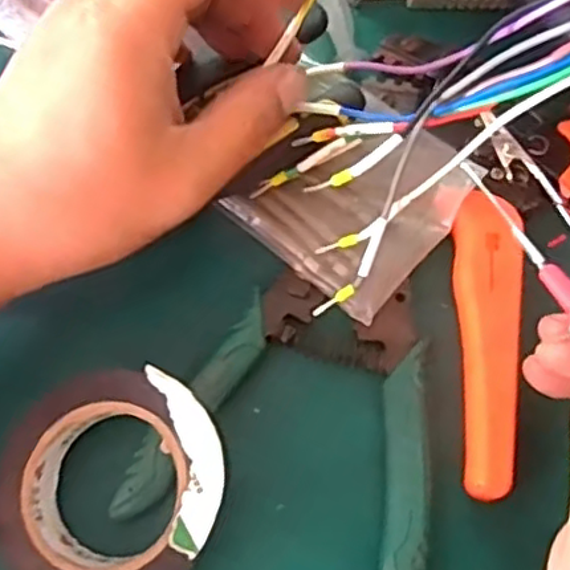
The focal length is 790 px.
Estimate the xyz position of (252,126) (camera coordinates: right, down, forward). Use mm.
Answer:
(-10, -51, 250)

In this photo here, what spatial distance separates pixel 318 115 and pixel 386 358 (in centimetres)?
9.1

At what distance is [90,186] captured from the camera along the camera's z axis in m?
0.226

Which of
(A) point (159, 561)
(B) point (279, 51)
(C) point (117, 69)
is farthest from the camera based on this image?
(B) point (279, 51)

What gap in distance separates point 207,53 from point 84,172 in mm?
102

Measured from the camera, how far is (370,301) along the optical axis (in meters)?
0.281

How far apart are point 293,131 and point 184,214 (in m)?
0.059

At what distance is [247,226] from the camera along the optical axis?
0.964ft

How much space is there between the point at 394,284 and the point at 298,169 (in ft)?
0.181

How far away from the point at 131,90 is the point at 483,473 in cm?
16.3

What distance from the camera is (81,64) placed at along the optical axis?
22.3 centimetres

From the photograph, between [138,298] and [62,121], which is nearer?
[62,121]

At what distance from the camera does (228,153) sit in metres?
0.246

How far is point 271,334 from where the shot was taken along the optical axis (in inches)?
11.28

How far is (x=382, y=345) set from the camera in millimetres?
285

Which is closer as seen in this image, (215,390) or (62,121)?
(62,121)

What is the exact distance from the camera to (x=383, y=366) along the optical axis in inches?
11.12

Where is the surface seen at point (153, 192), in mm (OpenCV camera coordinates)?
(-39, -28, 236)

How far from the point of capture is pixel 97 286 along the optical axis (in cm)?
29.7

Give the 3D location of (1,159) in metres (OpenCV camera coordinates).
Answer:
(-0.079, -0.036, 0.228)

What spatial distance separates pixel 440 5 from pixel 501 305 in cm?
14.7

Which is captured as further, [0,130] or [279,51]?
[279,51]

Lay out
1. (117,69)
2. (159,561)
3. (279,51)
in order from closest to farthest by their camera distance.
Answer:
1. (117,69)
2. (159,561)
3. (279,51)
